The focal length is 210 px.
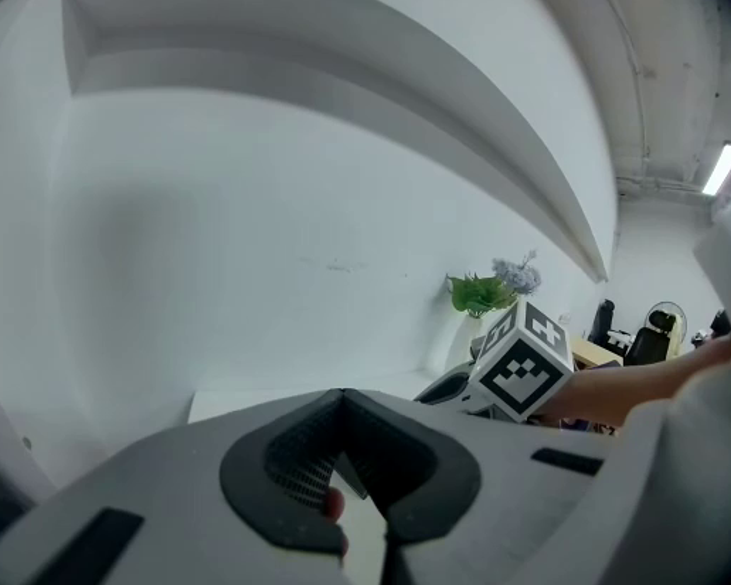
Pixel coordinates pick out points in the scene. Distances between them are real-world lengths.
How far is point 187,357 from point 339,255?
1.209ft

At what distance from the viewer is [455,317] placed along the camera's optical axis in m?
0.666

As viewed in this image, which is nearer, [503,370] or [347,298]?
[503,370]

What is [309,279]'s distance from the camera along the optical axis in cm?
40.6

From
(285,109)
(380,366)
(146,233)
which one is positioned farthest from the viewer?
(380,366)

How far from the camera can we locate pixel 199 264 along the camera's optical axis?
0.987 ft

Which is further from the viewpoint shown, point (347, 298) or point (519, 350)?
point (347, 298)

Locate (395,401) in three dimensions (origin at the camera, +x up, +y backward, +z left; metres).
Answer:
(-0.051, -0.095, -0.015)

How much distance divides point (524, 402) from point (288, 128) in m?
0.495

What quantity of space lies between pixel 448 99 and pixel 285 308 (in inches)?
24.03

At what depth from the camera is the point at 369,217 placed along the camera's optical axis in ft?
1.410

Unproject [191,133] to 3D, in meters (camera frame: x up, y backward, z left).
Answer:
(0.263, -0.232, 0.278)

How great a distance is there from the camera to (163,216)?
0.250m

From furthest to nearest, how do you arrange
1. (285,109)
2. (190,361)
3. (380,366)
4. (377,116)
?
(380,366) > (377,116) > (190,361) > (285,109)

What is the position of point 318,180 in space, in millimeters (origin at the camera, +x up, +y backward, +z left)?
(207, -359, 85)

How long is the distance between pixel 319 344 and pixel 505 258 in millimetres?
718

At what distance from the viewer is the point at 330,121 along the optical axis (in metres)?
0.334

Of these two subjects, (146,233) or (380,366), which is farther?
(380,366)

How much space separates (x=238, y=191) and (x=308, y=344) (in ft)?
1.085

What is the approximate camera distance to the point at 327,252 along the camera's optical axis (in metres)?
0.409

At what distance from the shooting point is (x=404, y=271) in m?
0.512

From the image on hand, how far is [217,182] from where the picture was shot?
279mm

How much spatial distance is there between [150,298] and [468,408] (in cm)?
49.7
